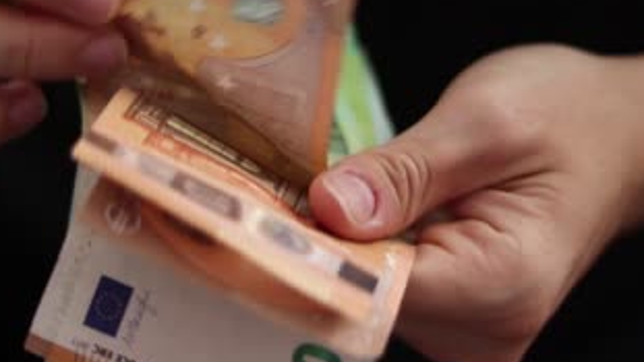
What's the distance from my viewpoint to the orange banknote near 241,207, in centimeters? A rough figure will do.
approx. 37 cm
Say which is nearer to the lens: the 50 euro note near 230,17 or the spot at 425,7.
the 50 euro note near 230,17
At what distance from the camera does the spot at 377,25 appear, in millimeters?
approx. 558 mm
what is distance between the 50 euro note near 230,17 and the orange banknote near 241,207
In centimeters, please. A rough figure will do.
approx. 7 cm
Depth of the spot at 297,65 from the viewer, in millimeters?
approx. 411 mm
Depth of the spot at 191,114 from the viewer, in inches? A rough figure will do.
approx. 16 in
